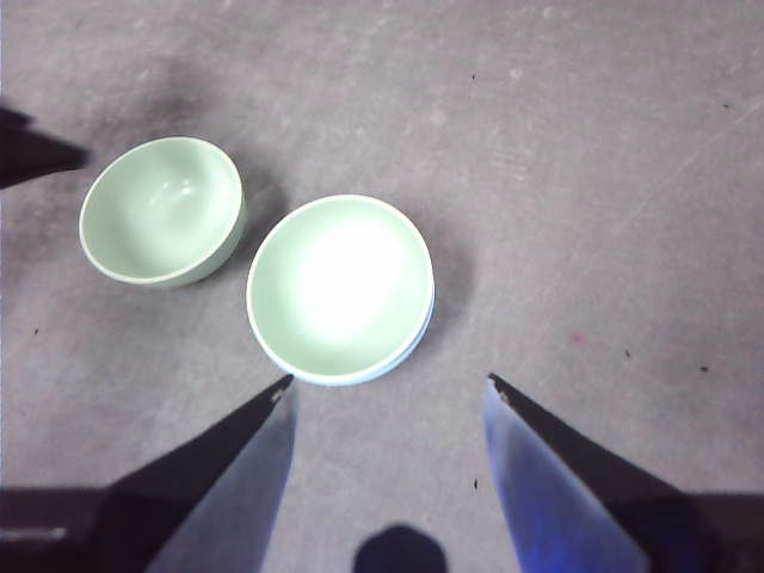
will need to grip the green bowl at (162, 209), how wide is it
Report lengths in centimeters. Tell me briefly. The width of the green bowl at (162, 209) is 13.7 cm.
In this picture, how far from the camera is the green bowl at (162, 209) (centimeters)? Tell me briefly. From the lens, the green bowl at (162, 209) is about 48.9 cm away.
